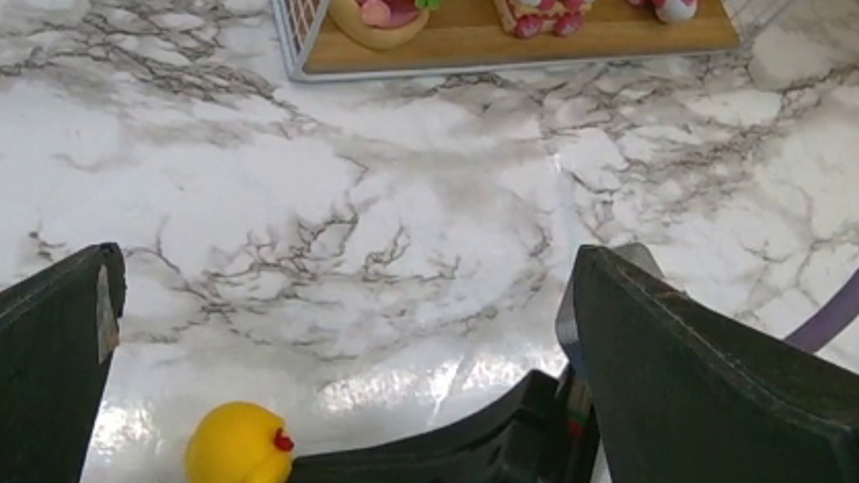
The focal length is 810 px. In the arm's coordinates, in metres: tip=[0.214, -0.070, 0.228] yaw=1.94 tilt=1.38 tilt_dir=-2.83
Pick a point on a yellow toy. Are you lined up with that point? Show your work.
Yellow toy: at (239, 451)
Where the gripper would land if lowered straight down: (232, 429)
Gap right in the image ≈ 0.003 m
Gap up in the image ≈ -0.006 m
Image right, in the arm's axes = (cos(yaw), sin(yaw)) = (cos(1.94), sin(1.94)) = (-0.361, 0.933)
Image up, in the arm's axes = (-sin(yaw), cos(yaw)) = (-0.933, -0.361)
Move = gap right * image right + gap up * image up = 0.003 * (-0.361, 0.933) + (-0.006) * (-0.933, -0.361) = (0.005, 0.005) m
Target = tip + move = (0.214, -0.070) + (0.005, 0.005) = (0.219, -0.065) m
Distance to move = sqrt(0.005^2 + 0.005^2) = 0.007 m
Lined up (within 0.02 m)? 0.007 < 0.02, so yes
